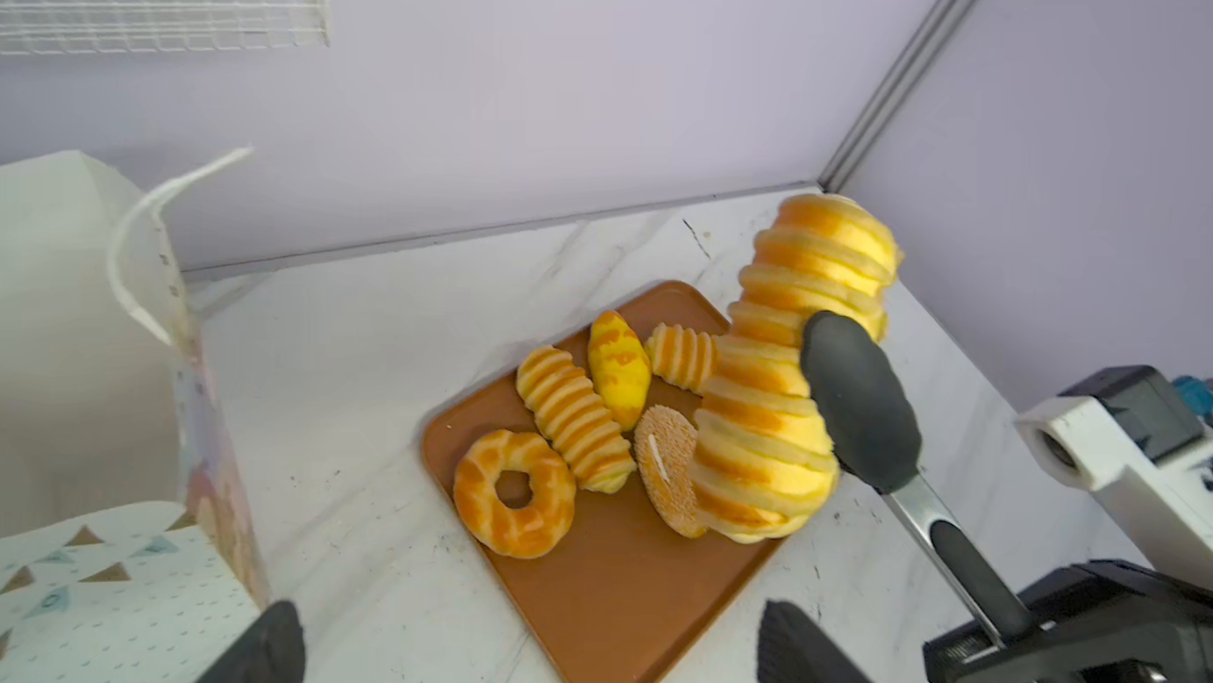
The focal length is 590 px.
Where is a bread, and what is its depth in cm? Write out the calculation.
Pixel: (575, 423)
Edges: (530, 353), (618, 488)
Size in pixels = √((618 - 530)² + (488 - 353)²) = 161 px
Real size ≈ 14.1 cm
Depth = focal length · real size / size in pixels = 590 · 14.1 / 161 = 51.7 cm
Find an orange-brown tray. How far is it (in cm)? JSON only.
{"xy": [628, 591], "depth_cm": 49.3}
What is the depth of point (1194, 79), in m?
0.598
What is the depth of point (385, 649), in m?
0.435
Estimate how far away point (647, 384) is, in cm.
58.8
